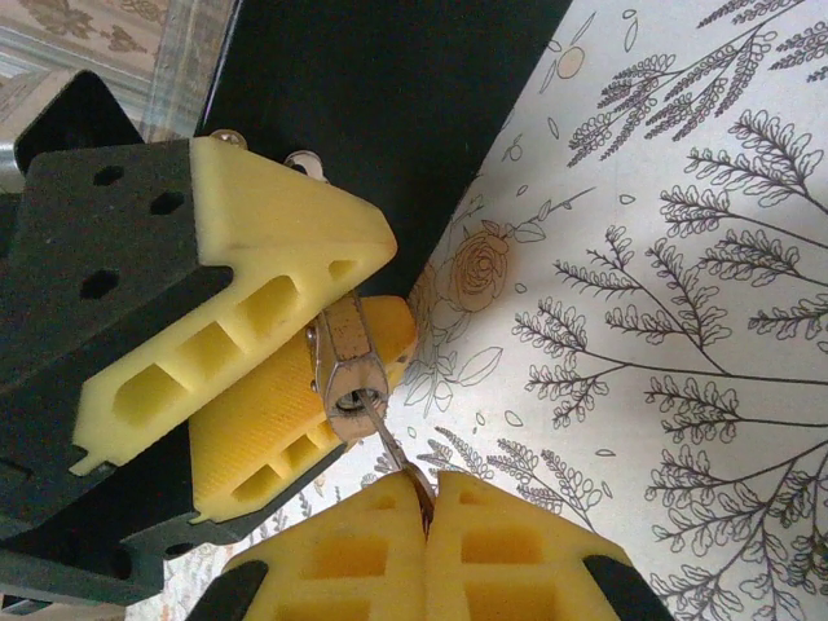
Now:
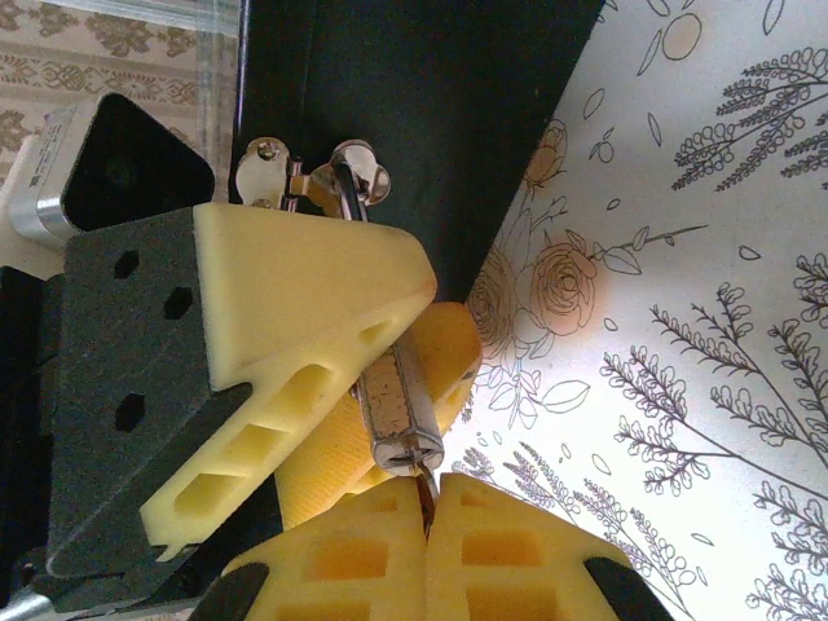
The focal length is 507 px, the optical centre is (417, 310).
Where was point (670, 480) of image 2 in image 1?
[576, 408]
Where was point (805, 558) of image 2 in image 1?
[688, 432]
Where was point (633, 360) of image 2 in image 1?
[540, 312]
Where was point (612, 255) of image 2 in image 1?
[521, 230]
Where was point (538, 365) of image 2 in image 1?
[455, 346]
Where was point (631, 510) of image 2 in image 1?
[542, 452]
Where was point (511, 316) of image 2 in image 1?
[430, 310]
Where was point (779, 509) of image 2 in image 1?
[665, 397]
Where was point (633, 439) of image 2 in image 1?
[542, 383]
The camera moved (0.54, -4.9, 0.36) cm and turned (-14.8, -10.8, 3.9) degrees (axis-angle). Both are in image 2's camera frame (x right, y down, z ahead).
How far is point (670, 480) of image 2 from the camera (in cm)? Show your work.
Match in image 1: (576, 408)
Lens distortion: small
Without the rotation = (576, 408) rotated by (14.8, 10.8, -3.9) degrees = (688, 263)
Parallax in y = 263 - 480 = -217 px
Pixels from centre = 263 - 310 = -47 px
Depth = (focal length · move down - pixels from centre · move ahead) / parallax = (507 · (-4.9) - (-47) · 0.36) / (-217) = (-2484.3 - (-16.92)) / (-217) = -2467.38 / (-217) = 11.4 cm
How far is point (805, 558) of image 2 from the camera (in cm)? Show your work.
Match in image 1: (688, 432)
Lens distortion: small
Without the rotation = (688, 432) rotated by (14.8, 10.8, -3.9) degrees = (821, 282)
Parallax in y = 282 - 558 = -276 px
Pixels from centre = 282 - 310 = -28 px
Depth = (focal length · move down - pixels from centre · move ahead) / parallax = (507 · (-4.9) - (-28) · 0.36) / (-276) = (-2484.3 - (-10.08)) / (-276) = -2474.22 / (-276) = 9.0 cm
